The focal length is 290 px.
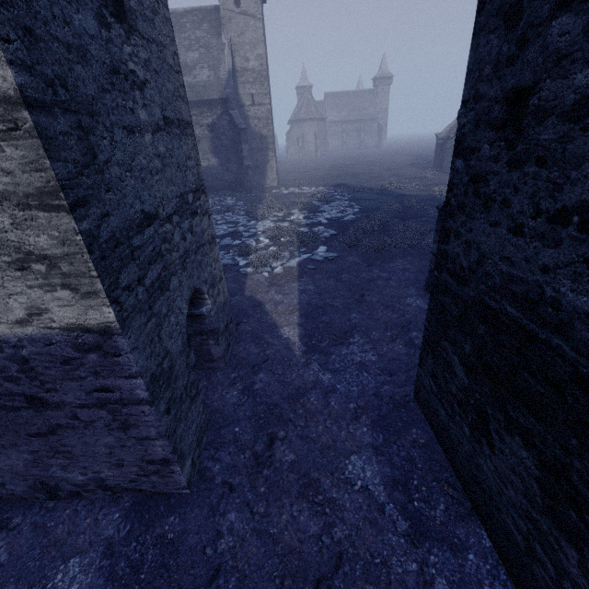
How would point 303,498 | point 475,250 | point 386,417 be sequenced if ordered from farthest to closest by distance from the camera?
point 386,417 > point 303,498 > point 475,250

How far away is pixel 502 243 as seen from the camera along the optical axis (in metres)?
2.48

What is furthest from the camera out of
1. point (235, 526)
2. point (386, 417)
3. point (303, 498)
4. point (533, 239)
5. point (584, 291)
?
point (386, 417)

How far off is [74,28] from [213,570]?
4.94 m

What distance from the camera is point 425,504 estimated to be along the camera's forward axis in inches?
134

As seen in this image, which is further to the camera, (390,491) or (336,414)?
(336,414)

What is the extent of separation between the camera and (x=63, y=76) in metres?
2.06

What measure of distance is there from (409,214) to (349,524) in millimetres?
14414

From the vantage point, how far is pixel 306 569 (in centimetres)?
297

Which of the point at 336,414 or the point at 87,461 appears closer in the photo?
the point at 87,461

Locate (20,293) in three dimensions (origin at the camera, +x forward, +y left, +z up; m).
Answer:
(2.33, 2.17, 0.01)

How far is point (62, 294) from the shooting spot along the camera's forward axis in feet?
7.69

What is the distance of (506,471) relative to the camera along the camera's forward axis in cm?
269

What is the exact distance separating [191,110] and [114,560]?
26.8 metres

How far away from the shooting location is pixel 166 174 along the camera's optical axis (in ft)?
11.8

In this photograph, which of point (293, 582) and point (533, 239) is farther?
point (293, 582)

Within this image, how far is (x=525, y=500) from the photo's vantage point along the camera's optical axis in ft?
8.16

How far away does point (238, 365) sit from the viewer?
5.75 meters

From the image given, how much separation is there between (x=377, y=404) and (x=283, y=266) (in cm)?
613

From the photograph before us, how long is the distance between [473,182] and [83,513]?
5733 millimetres

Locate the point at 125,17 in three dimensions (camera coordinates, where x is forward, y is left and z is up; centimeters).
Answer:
(292, 168, 275)

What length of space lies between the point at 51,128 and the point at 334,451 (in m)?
4.44

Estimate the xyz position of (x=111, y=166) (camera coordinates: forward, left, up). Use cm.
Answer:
(254, 157, 111)
